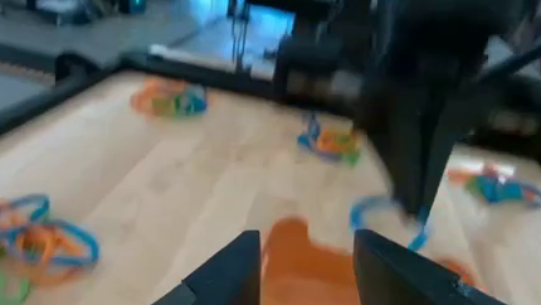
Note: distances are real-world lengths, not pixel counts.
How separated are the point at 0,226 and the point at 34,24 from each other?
4155 mm

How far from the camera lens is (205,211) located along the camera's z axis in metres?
0.406

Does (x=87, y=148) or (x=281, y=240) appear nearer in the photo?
(x=281, y=240)

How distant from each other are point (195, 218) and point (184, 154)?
0.129 m

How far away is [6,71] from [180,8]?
294.0 centimetres

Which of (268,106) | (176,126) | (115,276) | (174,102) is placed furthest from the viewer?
(268,106)

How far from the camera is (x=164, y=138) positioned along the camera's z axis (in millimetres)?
530

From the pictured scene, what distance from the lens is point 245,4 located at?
1.079m

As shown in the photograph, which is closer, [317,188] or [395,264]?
[395,264]

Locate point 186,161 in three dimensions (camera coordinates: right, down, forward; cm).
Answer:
(-10.0, 1.2, 48.7)

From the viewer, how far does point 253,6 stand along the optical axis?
1072 millimetres

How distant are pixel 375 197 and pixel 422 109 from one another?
10.29 inches

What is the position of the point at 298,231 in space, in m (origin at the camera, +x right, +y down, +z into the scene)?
(0.022, 0.063, 0.322)

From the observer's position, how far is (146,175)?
44.4 centimetres

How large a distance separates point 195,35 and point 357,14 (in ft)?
12.714

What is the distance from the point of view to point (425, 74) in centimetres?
24.6

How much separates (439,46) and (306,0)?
0.814m

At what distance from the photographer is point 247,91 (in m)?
0.709

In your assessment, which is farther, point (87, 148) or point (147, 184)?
point (87, 148)

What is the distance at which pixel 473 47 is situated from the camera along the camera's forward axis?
24.1 cm

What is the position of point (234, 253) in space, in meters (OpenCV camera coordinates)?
(-0.008, 0.022, 0.086)

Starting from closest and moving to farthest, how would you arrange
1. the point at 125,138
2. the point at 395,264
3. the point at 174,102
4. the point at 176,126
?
the point at 395,264 → the point at 125,138 → the point at 176,126 → the point at 174,102

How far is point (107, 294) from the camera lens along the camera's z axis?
29.4 cm
